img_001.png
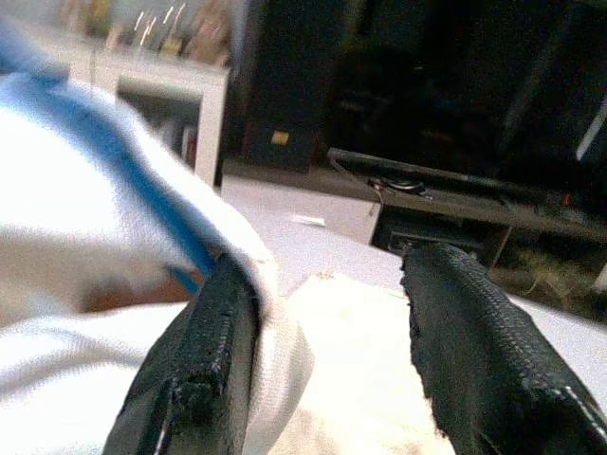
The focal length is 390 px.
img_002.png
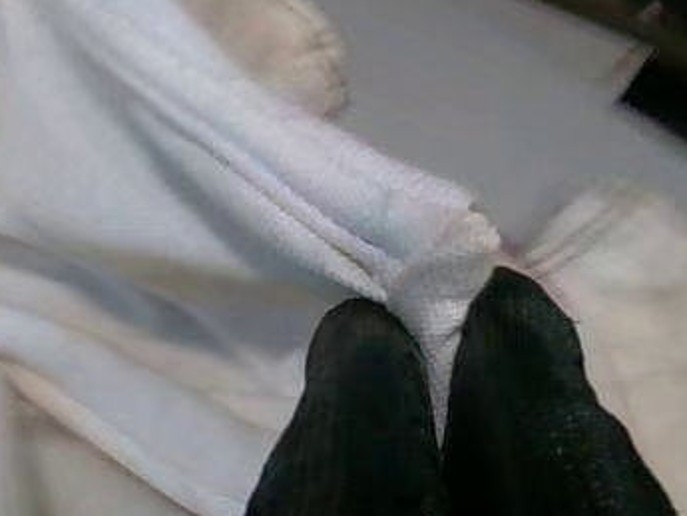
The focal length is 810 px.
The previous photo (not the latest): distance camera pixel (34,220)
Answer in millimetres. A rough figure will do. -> roughly 86 millimetres
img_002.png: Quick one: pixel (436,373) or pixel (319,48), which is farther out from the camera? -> pixel (319,48)
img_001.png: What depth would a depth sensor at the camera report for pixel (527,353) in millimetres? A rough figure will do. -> roughly 61 millimetres
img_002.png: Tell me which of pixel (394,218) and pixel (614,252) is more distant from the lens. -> pixel (614,252)
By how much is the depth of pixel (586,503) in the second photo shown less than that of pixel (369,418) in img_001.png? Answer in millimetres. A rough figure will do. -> 234 millimetres
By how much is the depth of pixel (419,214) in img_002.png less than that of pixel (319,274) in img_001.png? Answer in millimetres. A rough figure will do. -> 397 millimetres
